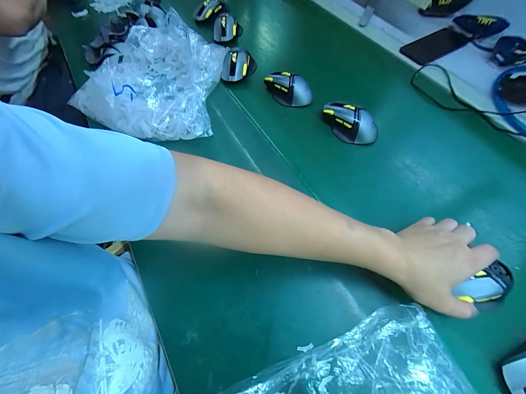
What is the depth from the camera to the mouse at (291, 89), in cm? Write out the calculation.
Opposite edges: (266, 88), (311, 89)
Physical span parallel to the image plane ≈ 9.8 cm
Apparent span = sqrt((311 - 266)^2 + (89 - 88)^2) = 45 px
Focal length ≈ 230 px
Depth = focal length * physical span / apparent span = 230 * 9.8 / 45 = 50.1 cm
